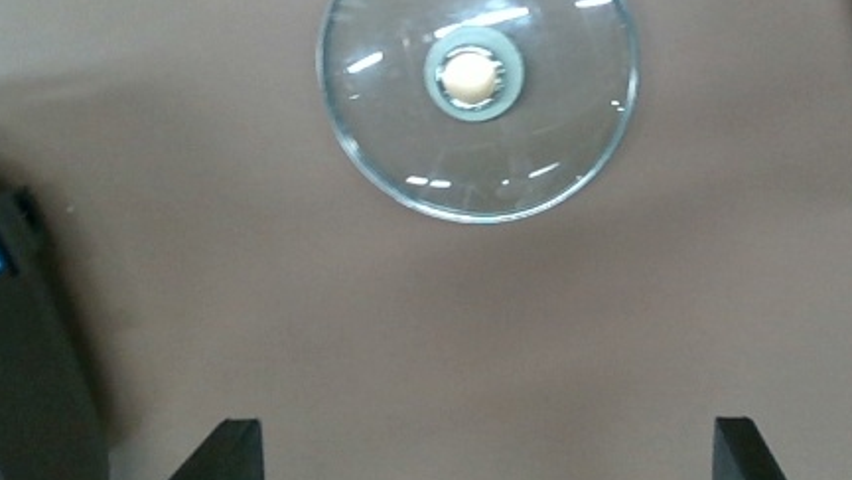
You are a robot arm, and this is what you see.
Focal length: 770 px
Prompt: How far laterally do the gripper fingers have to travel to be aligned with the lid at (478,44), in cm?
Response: left by 3 cm

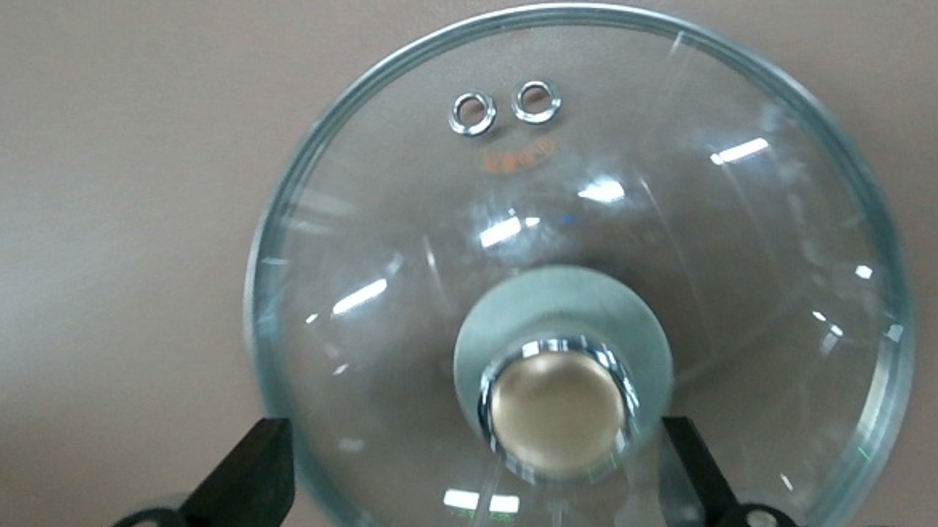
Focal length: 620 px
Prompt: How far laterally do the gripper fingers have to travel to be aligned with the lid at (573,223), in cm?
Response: right by 3 cm

